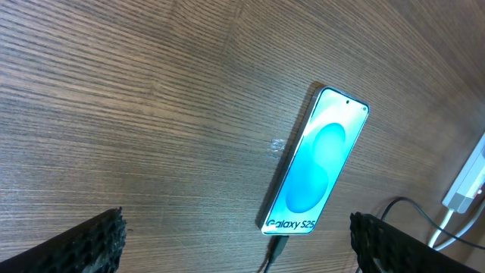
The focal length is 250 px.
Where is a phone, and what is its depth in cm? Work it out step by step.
Position in the image: (337, 113)
Opposite edges: (279, 234), (346, 94)
Size in pixels = sqrt((346 - 279)**2 + (234 - 94)**2) = 155 px
Real size ~ 14.4 cm
Distance = focal length * real size / size in pixels = 250 * 14.4 / 155 = 23.2 cm
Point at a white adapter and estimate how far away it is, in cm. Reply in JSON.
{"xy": [465, 188], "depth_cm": 41.7}
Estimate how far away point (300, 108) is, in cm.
20.6
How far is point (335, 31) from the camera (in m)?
0.195
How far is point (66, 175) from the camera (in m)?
0.142
